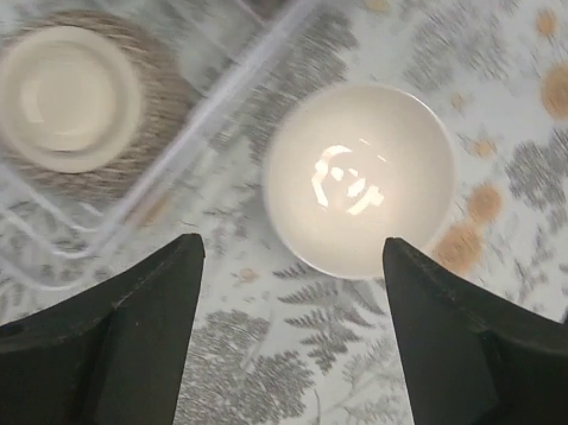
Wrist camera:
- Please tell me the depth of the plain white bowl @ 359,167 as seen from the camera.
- about 339 millimetres
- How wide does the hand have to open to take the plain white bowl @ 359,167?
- about 116 millimetres
